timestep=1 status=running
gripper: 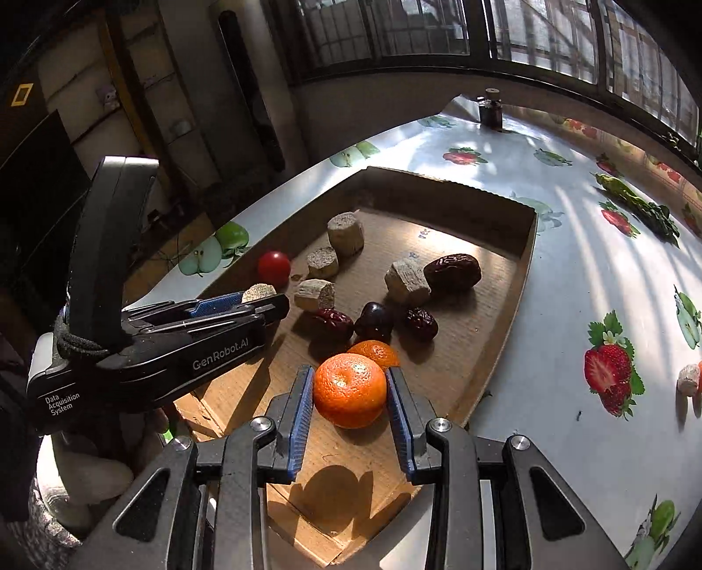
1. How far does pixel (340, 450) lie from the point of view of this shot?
143mm
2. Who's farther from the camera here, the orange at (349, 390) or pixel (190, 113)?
Pixel (190, 113)
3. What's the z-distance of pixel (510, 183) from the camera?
290mm
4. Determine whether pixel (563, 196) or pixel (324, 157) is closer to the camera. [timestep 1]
Pixel (563, 196)
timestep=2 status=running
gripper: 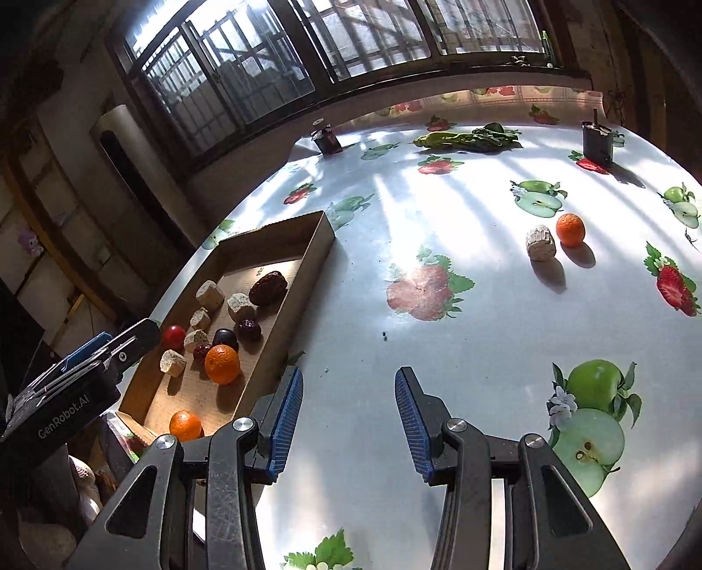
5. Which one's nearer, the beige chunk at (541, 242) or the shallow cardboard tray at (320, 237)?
The beige chunk
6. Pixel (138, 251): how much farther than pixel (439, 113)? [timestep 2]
1001mm
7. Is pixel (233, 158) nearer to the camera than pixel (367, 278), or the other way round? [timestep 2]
Pixel (367, 278)
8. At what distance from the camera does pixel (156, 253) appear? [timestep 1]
1293mm
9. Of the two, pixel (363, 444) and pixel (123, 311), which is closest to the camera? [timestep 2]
Pixel (363, 444)
